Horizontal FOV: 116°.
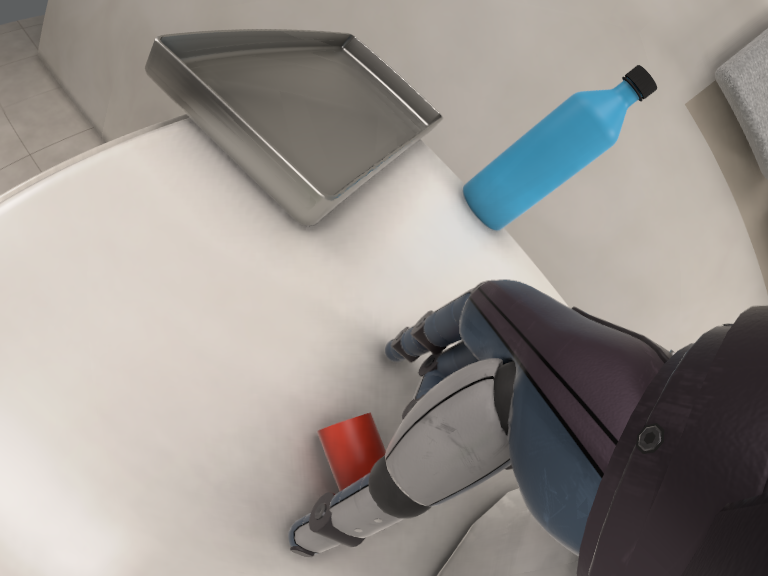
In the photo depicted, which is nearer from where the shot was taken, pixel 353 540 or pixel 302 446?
pixel 353 540

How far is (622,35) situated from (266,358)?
2.383 feet

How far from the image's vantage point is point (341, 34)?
0.346 m

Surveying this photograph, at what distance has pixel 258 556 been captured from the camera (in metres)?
0.099

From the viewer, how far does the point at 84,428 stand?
0.085 metres

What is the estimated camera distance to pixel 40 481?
6.7 cm

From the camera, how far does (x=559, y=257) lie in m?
0.739

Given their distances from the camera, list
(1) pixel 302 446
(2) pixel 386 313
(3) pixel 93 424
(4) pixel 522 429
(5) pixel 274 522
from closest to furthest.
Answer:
1. (4) pixel 522 429
2. (3) pixel 93 424
3. (5) pixel 274 522
4. (1) pixel 302 446
5. (2) pixel 386 313

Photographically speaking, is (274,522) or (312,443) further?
(312,443)

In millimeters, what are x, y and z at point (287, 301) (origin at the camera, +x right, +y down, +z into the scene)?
(-43, 6, 164)

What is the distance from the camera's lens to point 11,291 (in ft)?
0.274

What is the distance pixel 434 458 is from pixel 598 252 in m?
0.770

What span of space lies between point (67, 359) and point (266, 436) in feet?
0.248

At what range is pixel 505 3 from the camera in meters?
0.505

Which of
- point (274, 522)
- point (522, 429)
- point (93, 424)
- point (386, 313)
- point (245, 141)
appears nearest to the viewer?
point (522, 429)

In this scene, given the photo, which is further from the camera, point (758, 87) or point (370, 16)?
point (370, 16)

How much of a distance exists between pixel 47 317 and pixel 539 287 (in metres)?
0.401

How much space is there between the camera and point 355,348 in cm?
17.6

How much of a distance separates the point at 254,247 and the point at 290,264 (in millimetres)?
19

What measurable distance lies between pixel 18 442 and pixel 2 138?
1.428 meters

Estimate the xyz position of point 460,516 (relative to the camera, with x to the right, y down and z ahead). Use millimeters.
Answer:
(38, 113, 160)

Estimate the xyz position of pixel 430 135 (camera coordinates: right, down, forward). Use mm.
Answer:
(91, -299, 697)

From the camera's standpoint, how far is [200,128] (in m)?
0.179
